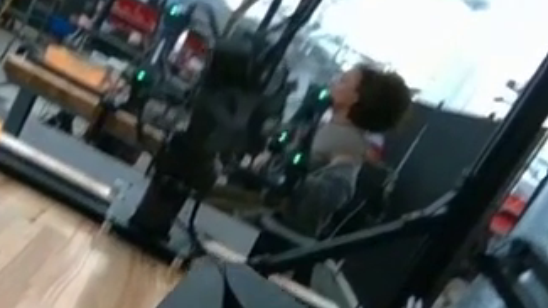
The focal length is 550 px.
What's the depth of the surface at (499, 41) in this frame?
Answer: ~4.591 m
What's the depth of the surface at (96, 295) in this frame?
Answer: ~0.528 m
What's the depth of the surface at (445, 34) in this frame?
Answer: ~4.596 m
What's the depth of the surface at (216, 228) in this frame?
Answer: ~1.693 m
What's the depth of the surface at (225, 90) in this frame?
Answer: ~0.569 m
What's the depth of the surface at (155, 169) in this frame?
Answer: ~0.722 m
